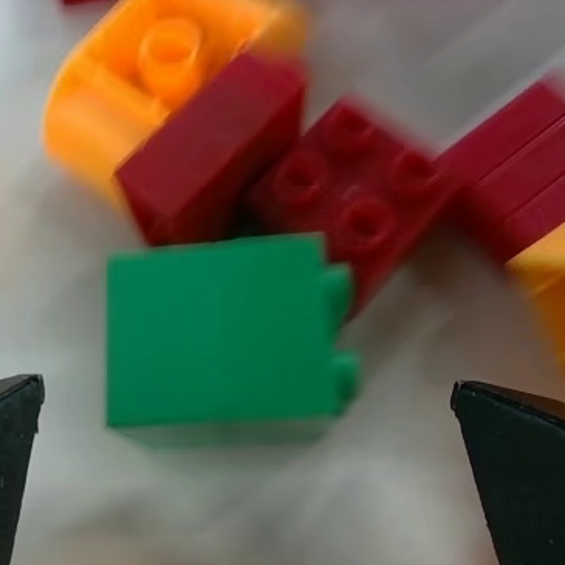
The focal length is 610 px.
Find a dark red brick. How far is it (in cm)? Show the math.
Pixel: (361, 189)
Opposite edges: (295, 147), (412, 248)
Apparent size = sqrt((412 - 295)^2 + (248 - 147)^2) = 155 px
Physical size: about 3.1 cm
Depth = focal length * physical size / apparent size = 610 * 3.1 / 155 = 12.2 cm
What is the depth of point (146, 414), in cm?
10.4
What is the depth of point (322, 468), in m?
0.122
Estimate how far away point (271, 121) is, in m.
0.118
